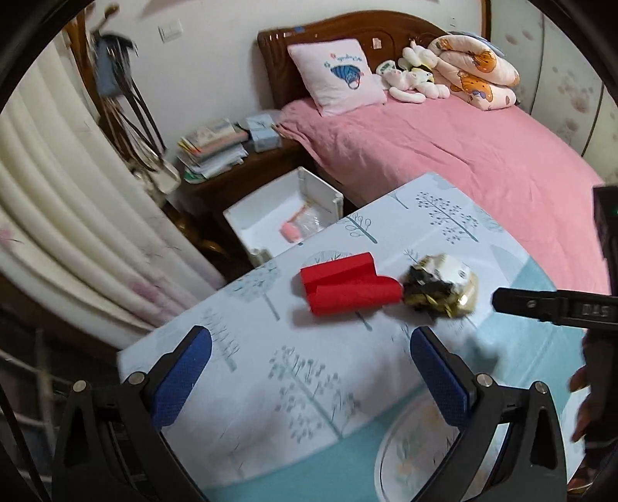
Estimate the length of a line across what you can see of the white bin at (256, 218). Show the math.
True size ≈ 36.1 cm
Opposite edges: (239, 238), (331, 186)
Size in the image = √((331 - 239)² + (238 - 186)²) = 106 px
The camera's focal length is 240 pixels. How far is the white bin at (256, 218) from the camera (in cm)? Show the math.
Depth = focal length · true size / size in the image = 240 · 36.1 / 106 = 81.7 cm
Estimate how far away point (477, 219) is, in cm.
32.4
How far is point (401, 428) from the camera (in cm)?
19.5
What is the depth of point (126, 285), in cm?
38.9
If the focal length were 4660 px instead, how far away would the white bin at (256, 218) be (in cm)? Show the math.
Depth = focal length · true size / size in the image = 4660 · 36.1 / 106 = 1587.0 cm
